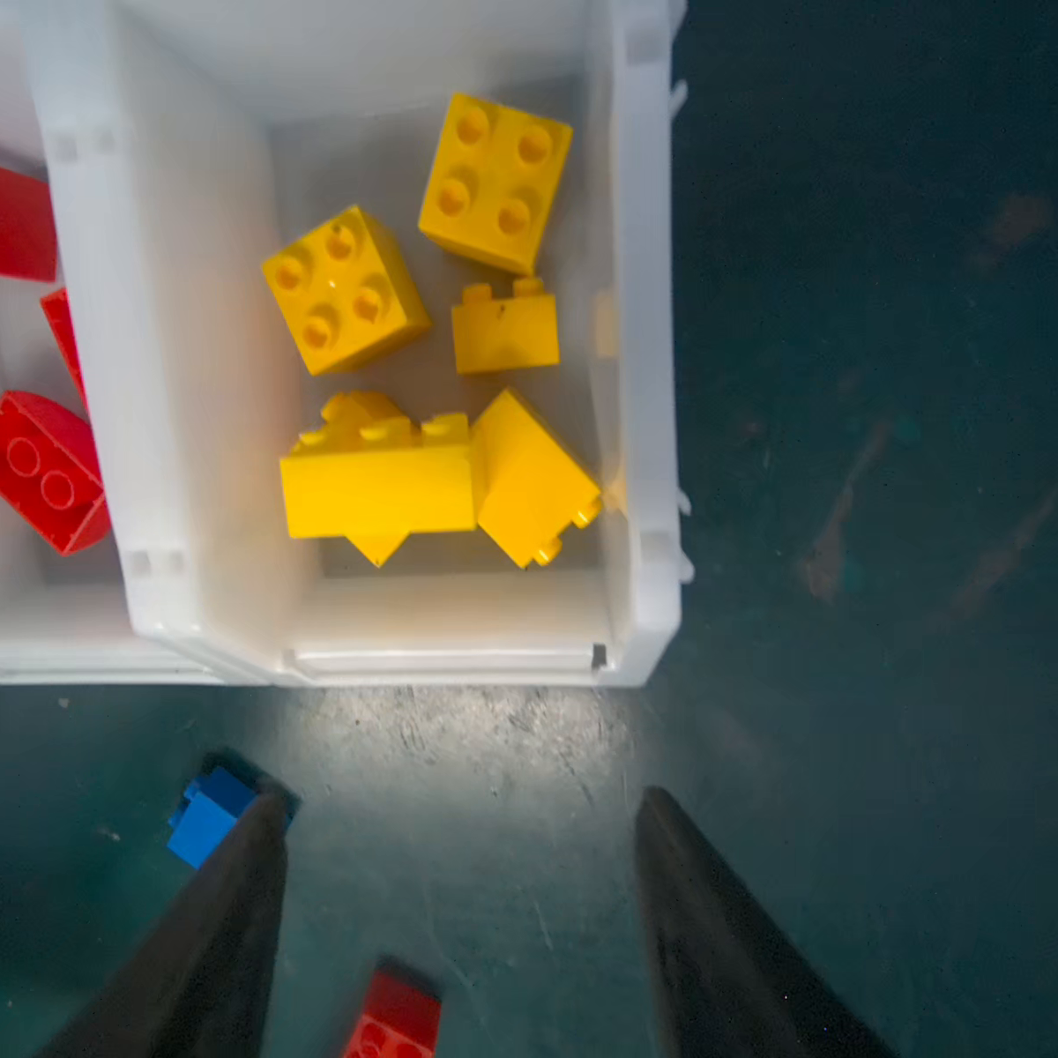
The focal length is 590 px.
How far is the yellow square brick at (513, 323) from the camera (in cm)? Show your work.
True span ≈ 3.1 cm
Opposite edges: (452, 330), (556, 319)
Span in pixels = √((556 - 452)² + (330 - 319)²) = 105 px
Depth = focal length × true span / span in pixels = 590 × 3.1 / 105 = 17.4 cm
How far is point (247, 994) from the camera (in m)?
0.085
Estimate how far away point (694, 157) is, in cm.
17.7
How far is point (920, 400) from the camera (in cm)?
18.0
